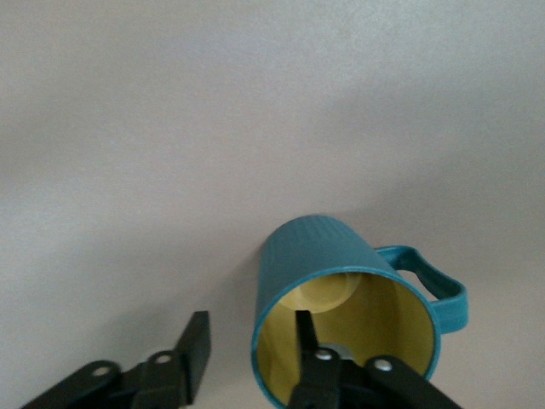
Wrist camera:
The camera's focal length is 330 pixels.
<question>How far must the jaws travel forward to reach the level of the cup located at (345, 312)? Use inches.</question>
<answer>1.9in</answer>
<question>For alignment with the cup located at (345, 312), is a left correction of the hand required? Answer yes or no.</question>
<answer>no</answer>
